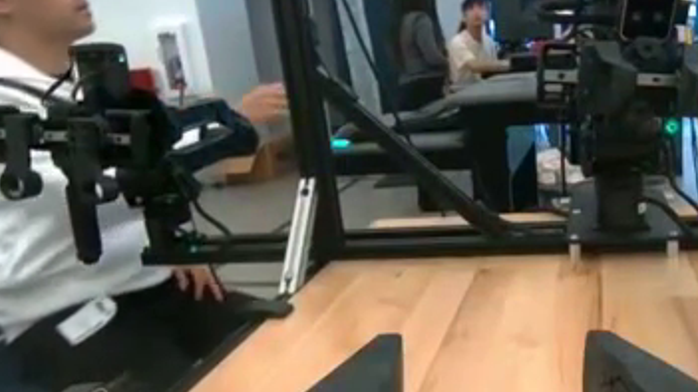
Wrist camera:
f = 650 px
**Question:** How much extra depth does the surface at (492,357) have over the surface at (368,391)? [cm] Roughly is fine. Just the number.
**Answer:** 43

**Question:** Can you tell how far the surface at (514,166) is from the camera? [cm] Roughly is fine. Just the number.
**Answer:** 129

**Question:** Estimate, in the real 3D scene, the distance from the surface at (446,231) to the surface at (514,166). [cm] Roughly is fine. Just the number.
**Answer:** 53

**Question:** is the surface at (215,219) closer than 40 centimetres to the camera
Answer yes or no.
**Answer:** No

